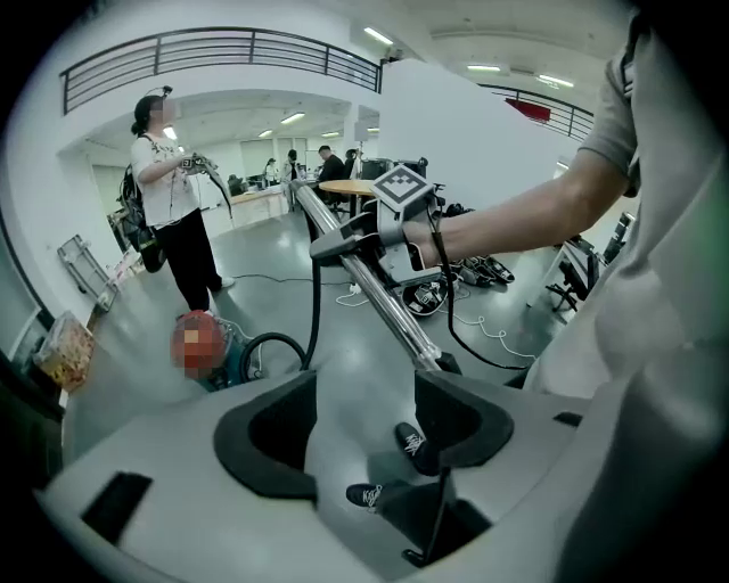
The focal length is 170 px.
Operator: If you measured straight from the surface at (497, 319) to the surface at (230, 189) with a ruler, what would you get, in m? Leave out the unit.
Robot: 8.63
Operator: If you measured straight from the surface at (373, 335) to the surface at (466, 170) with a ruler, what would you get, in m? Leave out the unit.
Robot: 3.64
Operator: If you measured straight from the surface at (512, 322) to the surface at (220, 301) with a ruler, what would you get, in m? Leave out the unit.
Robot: 2.63
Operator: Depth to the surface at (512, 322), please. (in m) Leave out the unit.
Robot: 1.25
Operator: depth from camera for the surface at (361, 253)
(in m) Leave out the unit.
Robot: 0.25
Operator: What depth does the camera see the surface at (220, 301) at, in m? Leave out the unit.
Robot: 1.30
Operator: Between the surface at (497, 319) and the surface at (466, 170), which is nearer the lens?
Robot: surface at (497, 319)
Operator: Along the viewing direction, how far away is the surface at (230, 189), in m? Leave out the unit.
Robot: 5.23
